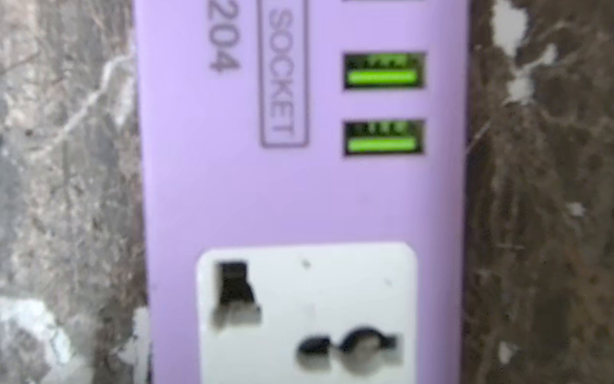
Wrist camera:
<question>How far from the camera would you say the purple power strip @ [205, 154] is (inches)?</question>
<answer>About 3 inches</answer>
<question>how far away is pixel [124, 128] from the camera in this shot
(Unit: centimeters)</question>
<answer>About 10 centimeters</answer>
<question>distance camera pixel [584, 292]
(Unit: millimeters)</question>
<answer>About 120 millimeters</answer>
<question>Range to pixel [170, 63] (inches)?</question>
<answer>About 3 inches</answer>
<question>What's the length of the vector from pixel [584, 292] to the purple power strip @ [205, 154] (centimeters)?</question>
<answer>About 9 centimeters</answer>
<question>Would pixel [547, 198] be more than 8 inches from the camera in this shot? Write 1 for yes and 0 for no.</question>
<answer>0</answer>
